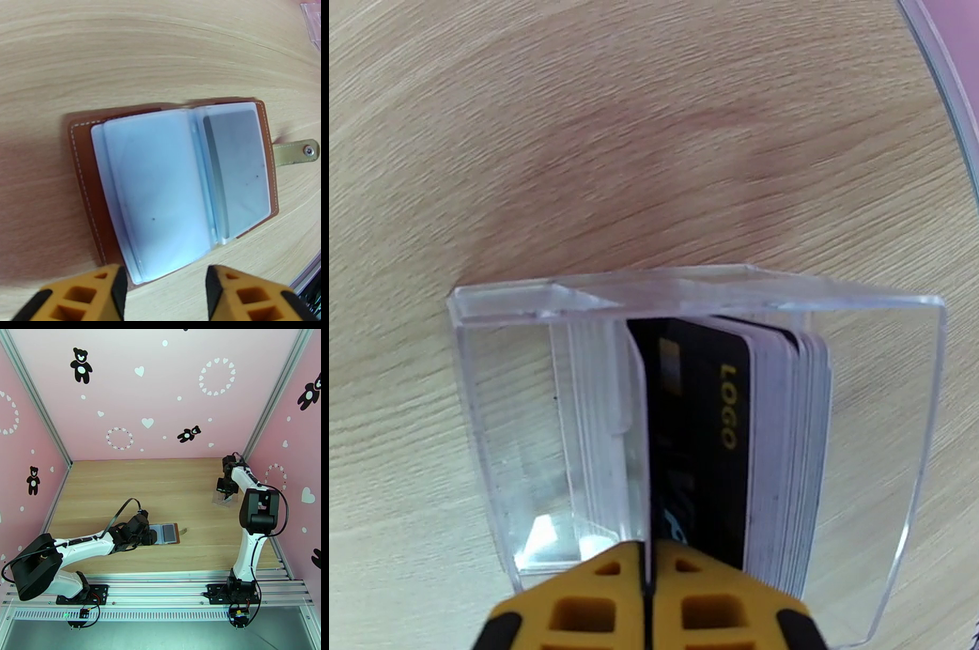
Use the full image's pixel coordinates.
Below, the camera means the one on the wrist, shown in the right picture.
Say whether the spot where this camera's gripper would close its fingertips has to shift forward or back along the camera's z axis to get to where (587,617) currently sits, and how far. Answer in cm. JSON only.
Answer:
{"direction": "back", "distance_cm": 2.0}

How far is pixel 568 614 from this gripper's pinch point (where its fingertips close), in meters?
0.026

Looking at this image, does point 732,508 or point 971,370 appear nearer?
point 732,508

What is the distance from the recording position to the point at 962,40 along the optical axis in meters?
0.160

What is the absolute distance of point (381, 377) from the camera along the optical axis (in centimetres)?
12.9

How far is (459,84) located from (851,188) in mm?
133

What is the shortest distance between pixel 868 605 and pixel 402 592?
226 millimetres

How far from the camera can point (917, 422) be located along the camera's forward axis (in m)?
0.157

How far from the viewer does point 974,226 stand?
14.6 centimetres

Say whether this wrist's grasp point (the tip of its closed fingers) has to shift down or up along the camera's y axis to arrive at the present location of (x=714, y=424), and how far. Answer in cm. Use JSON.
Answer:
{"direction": "up", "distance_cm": 3.1}

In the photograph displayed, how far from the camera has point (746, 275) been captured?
13.7cm

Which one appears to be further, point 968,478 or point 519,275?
point 968,478

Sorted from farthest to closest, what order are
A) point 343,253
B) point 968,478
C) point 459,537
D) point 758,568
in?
1. point 968,478
2. point 459,537
3. point 343,253
4. point 758,568

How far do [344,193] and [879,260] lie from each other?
18.4cm

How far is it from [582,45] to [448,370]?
111mm

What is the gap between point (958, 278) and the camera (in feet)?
0.487

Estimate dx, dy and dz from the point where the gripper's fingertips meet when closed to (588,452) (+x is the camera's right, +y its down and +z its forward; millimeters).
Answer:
(-21, -11, 48)

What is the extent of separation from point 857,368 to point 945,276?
0.054 m

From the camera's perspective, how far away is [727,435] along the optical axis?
8.5 cm

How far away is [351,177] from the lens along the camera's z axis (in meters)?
0.116

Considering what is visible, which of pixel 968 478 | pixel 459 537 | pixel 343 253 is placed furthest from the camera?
pixel 968 478

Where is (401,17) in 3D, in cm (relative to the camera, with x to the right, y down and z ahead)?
(-8.7, -10.9, 10.7)

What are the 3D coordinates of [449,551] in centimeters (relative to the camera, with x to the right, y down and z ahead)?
(-7.8, 8.7, 14.3)

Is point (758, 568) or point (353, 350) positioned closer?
point (758, 568)

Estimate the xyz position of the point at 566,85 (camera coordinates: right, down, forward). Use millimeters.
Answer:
(-26, -73, 121)

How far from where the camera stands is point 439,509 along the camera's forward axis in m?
0.139

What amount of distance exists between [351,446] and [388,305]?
0.057m
